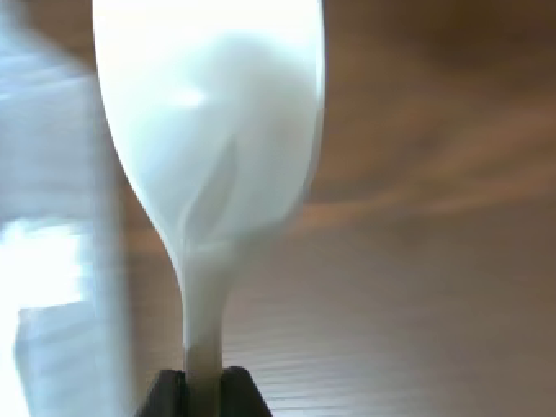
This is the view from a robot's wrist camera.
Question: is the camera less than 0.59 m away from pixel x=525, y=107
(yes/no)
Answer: Yes.

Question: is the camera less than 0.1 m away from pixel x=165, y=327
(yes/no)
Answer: No.

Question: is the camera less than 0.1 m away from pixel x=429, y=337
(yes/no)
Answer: No.

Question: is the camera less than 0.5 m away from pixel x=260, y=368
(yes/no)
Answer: Yes.

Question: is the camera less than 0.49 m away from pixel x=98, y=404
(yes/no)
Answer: Yes.

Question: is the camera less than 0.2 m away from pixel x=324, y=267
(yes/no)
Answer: No.

